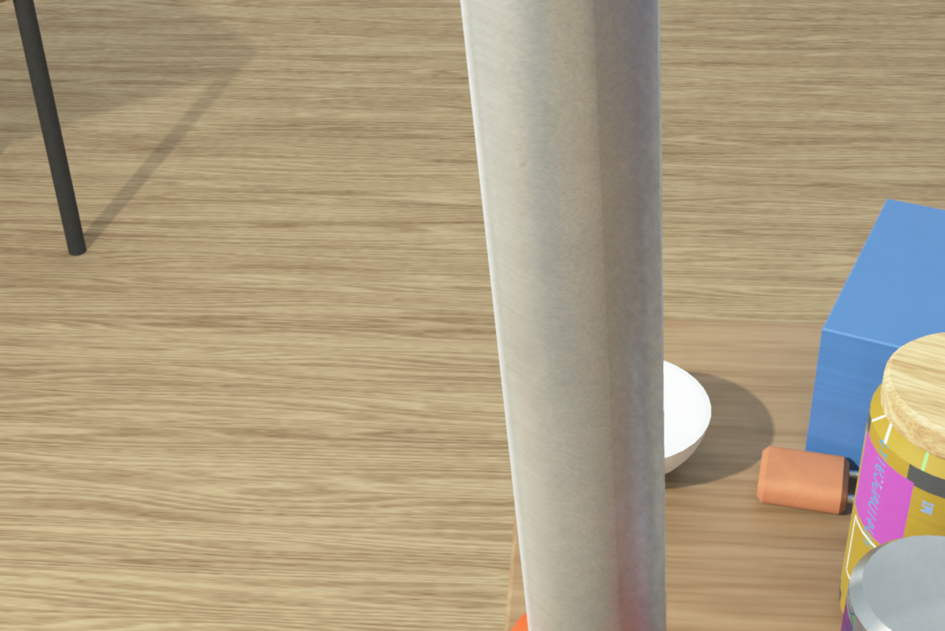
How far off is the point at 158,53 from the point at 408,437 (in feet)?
4.459

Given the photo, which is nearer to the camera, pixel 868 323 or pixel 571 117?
pixel 571 117

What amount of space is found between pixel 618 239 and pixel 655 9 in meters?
0.056

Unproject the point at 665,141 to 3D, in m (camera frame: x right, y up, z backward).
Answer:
(0.342, 0.308, -2.493)

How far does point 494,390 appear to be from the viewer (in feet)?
6.272

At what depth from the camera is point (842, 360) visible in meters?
0.687

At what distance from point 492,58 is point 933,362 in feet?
1.098

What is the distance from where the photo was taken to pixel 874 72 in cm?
270.5

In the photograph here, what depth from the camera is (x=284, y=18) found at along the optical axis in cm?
299.7

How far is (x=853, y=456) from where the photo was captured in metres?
0.715

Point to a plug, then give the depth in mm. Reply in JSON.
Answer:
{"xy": [805, 479], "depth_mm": 698}

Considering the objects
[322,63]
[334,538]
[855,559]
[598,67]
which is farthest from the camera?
[322,63]

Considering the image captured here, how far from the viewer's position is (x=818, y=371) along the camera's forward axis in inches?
27.44

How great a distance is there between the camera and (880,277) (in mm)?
718

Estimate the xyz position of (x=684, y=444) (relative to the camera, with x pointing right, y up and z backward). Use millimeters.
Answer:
(105, -64, -697)

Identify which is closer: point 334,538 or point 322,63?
point 334,538

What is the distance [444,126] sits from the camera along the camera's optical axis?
2.562m

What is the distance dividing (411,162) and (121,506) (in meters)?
0.934
